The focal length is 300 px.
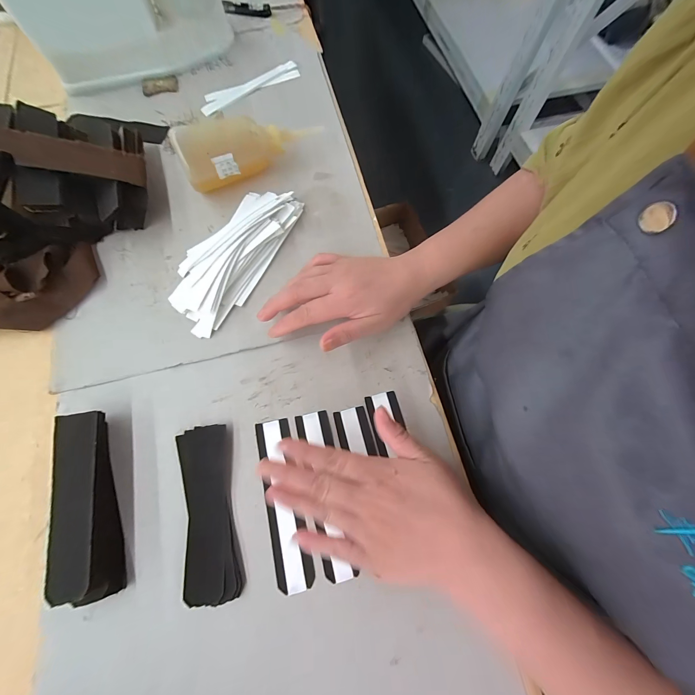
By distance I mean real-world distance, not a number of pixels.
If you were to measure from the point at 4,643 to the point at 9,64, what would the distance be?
0.74 m

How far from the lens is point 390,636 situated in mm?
240

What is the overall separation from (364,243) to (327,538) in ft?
0.97

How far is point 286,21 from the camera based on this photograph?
474mm

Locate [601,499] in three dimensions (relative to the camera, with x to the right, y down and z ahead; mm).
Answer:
(143, 85, 167)

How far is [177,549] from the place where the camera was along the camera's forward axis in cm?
25.3

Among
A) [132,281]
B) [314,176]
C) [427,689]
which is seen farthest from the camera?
[314,176]

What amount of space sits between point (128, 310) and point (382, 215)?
836 millimetres

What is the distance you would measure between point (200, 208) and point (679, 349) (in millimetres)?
445

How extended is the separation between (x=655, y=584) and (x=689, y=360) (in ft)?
0.36

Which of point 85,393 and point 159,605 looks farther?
point 85,393

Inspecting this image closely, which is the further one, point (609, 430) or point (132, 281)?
point (132, 281)

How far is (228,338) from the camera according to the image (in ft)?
1.03

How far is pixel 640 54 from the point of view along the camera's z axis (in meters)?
0.17

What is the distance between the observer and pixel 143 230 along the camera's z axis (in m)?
0.36

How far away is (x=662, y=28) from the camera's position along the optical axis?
163 millimetres

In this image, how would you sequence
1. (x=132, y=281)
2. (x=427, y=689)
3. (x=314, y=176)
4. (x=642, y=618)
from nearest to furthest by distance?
(x=642, y=618) < (x=427, y=689) < (x=132, y=281) < (x=314, y=176)

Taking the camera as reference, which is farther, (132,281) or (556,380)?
(132,281)

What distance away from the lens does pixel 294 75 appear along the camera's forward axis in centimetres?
44.0

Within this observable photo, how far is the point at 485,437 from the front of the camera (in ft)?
0.91

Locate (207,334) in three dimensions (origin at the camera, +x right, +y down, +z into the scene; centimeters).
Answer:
(-14.9, -1.4, 31.4)

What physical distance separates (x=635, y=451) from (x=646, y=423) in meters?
0.02

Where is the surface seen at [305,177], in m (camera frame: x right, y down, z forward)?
(-0.052, -0.214, 0.374)
